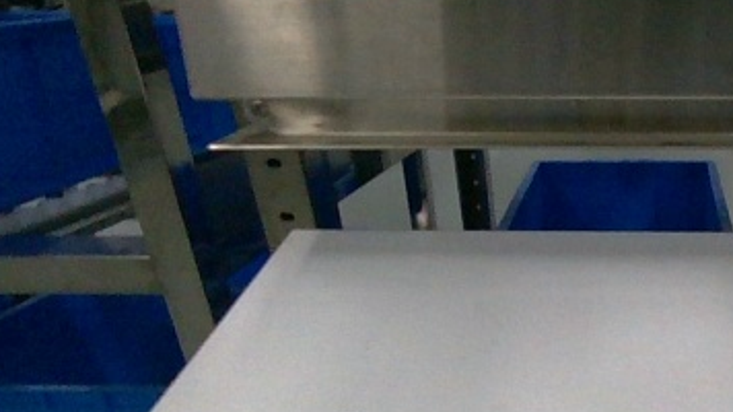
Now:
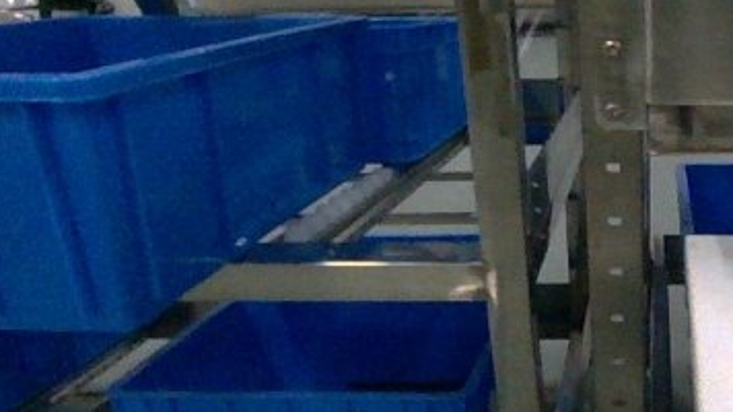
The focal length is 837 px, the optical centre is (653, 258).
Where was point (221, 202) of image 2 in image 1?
out of view
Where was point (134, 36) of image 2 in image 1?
out of view
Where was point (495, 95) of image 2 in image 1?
[125, 90]
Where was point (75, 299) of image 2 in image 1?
out of view
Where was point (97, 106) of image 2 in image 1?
out of view
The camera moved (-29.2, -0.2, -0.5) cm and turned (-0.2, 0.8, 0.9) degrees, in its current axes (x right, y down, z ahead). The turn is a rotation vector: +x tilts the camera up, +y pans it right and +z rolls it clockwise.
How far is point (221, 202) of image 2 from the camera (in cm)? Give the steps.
Same point in image 1: out of view, so can't triangulate
Estimated depth ≈ 65.2 cm
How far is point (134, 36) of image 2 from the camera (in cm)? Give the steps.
Same point in image 1: out of view, so can't triangulate
Estimated depth ≈ 91.8 cm
